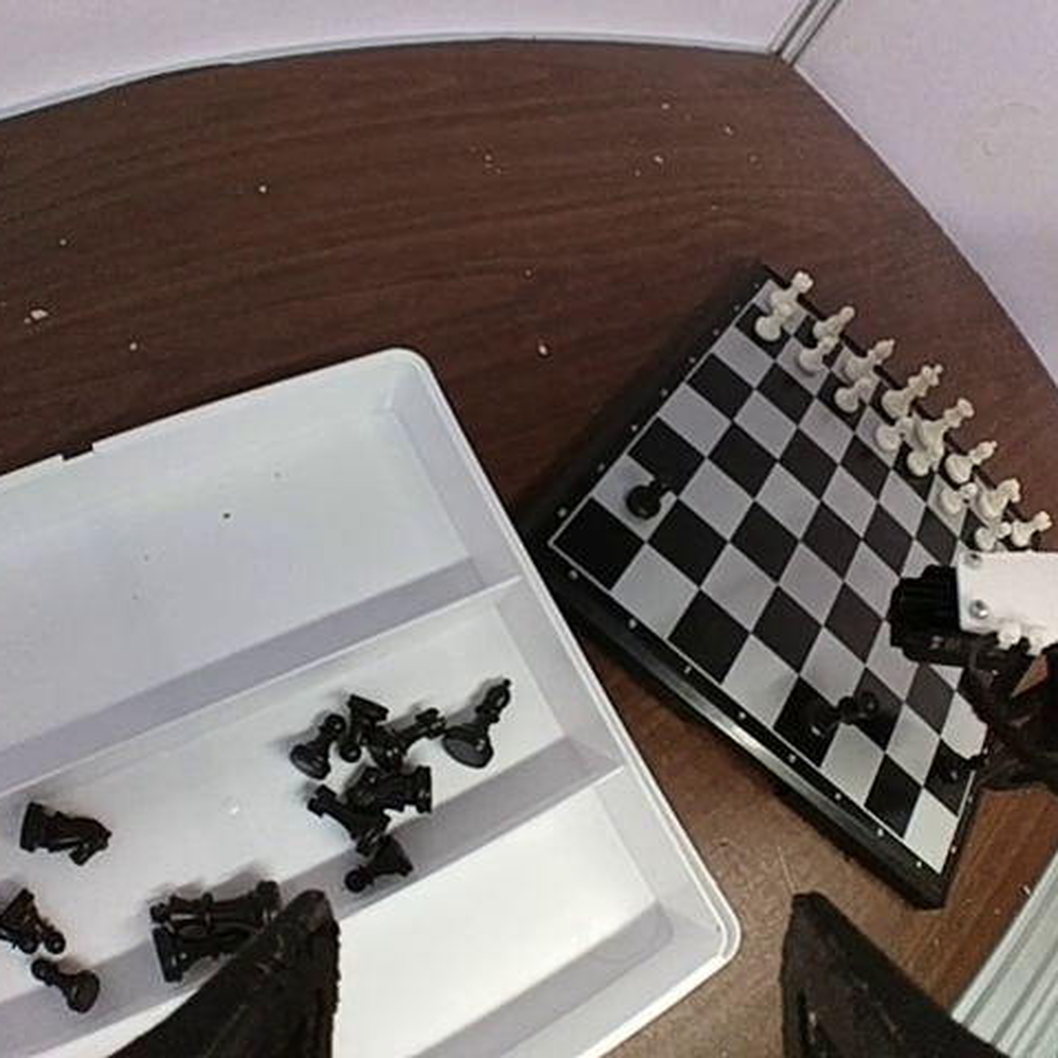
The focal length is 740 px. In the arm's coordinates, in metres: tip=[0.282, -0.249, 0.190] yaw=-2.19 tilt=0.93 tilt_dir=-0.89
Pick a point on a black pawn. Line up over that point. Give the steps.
Black pawn: pixel (307, 754)
Where the gripper would land: (393, 902)
Error right in the image ≈ -0.035 m
Error up in the image ≈ 0.049 m
Image right, in the arm's axes = (cos(yaw), sin(yaw)) = (cos(-2.19), sin(-2.19)) = (-0.580, -0.814)
Image up, in the arm's axes = (-sin(yaw), cos(yaw)) = (0.814, -0.580)
Move = error right × image right + error up × image up = -0.035 × (-0.580, -0.814) + 0.049 × (0.814, -0.580) = (0.060, 0.000) m
New position = tip + move = (0.282, -0.249) + (0.060, 0.000) = (0.342, -0.249) m
Length of the move = √(0.060² + 0.000²) = 0.060 m
Lined up to begin with (within 0.02 m)? 0.060 ≥ 0.02, so no
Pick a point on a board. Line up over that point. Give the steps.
Board: pixel (743, 596)
Where the gripper would land: (393, 902)
Error right in the image ≈ 0.146 m
Error up in the image ≈ 0.136 m
Image right, in the arm's axes = (cos(yaw), sin(yaw)) = (cos(-2.19), sin(-2.19)) = (-0.580, -0.814)
Image up, in the arm's axes = (-sin(yaw), cos(yaw)) = (0.814, -0.580)
Move = error right × image right + error up × image up = 0.146 × (-0.580, -0.814) + 0.136 × (0.814, -0.580) = (0.026, -0.198) m
New position = tip + move = (0.282, -0.249) + (0.026, -0.198) = (0.308, -0.447) m
Length of the move = √(0.026² + (-0.198)²) = 0.200 m
Lined up to begin with (within 0.02 m)? 0.200 ≥ 0.02, so no
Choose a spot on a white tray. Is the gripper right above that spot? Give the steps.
White tray: pixel (106, 633)
Where the gripper would land: (393, 902)
Error right in the image ≈ -0.119 m
Error up in the image ≈ 0.084 m
Image right, in the arm's axes = (cos(yaw), sin(yaw)) = (cos(-2.19), sin(-2.19)) = (-0.580, -0.814)
Image up, in the arm's axes = (-sin(yaw), cos(yaw)) = (0.814, -0.580)
Move = error right × image right + error up × image up = -0.119 × (-0.580, -0.814) + 0.084 × (0.814, -0.580) = (0.137, 0.048) m
New position = tip + move = (0.282, -0.249) + (0.137, 0.048) = (0.419, -0.201) m
Length of the move = √(0.137² + 0.048²) = 0.145 m
Lined up (within 0.02 m)? 0.145 ≥ 0.02, so no
